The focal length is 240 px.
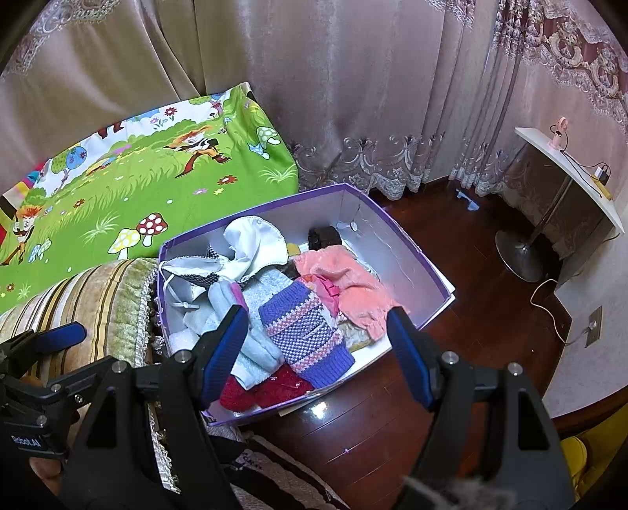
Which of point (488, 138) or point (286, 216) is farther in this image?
point (488, 138)

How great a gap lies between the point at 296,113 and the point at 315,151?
0.185m

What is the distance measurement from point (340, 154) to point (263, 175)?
2.097 ft

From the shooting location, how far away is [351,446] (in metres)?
0.571

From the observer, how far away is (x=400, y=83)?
713 millimetres

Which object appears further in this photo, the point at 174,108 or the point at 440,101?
the point at 440,101

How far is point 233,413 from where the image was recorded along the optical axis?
0.215m

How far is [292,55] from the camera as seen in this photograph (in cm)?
56.0

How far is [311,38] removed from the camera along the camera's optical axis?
20.80 inches

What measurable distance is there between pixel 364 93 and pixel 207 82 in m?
0.542

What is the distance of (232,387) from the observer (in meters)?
0.217

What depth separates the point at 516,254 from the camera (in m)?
1.095

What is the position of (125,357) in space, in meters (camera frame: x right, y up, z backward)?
(-0.156, -0.092, -0.132)

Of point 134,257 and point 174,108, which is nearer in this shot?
point 134,257

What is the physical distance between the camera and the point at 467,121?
111.5cm

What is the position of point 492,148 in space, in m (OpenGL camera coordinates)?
(1.072, 0.586, -1.108)

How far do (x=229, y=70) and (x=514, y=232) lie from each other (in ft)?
5.883
